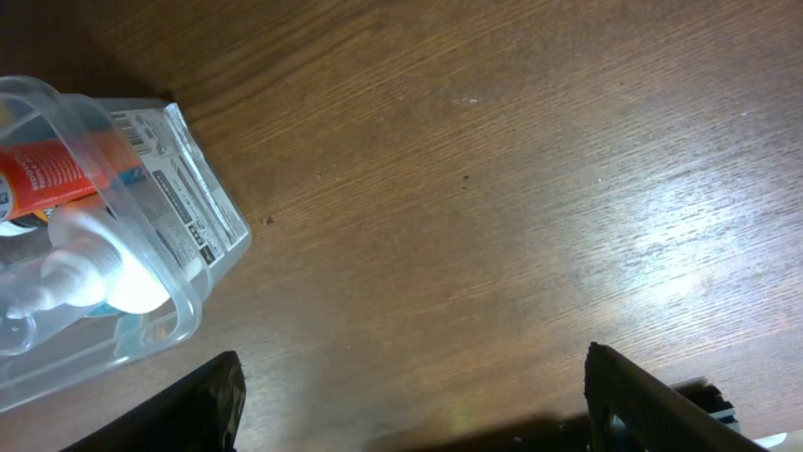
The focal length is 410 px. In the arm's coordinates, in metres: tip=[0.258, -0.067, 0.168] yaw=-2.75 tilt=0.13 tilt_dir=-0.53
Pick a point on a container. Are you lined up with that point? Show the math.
Container: at (159, 224)
Where the gripper would land: (420, 190)
Gap right in the image ≈ -0.123 m
Gap up in the image ≈ 0.000 m
Image right, in the arm's axes = (cos(yaw), sin(yaw)) = (cos(-2.75), sin(-2.75)) = (-0.924, -0.382)
Image up, in the arm's axes = (-sin(yaw), cos(yaw)) = (0.382, -0.924)
Move = gap right × image right + gap up × image up = -0.123 × (-0.924, -0.382) + 0.000 × (0.382, -0.924) = (0.114, 0.047) m
Goal = tip + move = (0.258, -0.067) + (0.114, 0.047) = (0.372, -0.020) m
Distance to move = √(0.114² + 0.047²) = 0.123 m
Lined up (within 0.02 m)? 0.123 ≥ 0.02, so no
